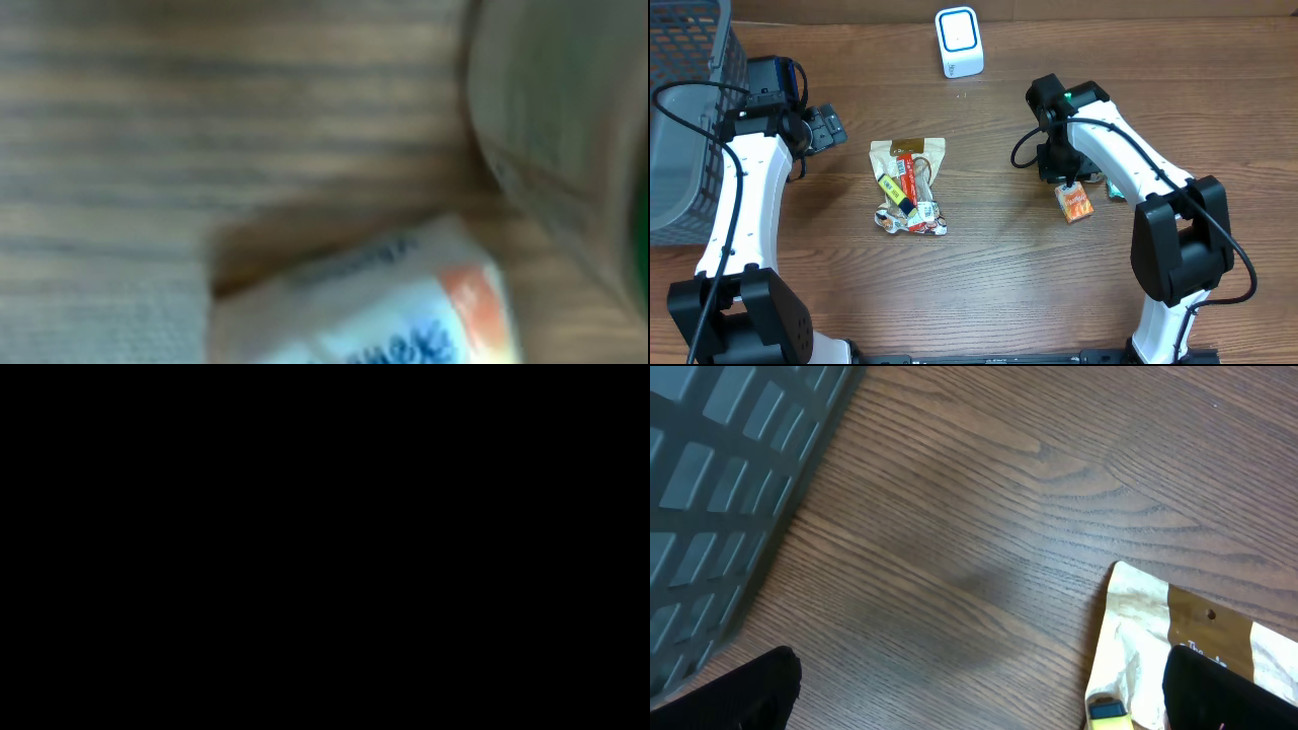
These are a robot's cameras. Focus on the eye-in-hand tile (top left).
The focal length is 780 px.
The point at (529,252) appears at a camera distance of 15.6 centimetres.
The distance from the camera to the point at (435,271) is 13.0 centimetres.
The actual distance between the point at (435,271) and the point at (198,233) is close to 4.4 centimetres.
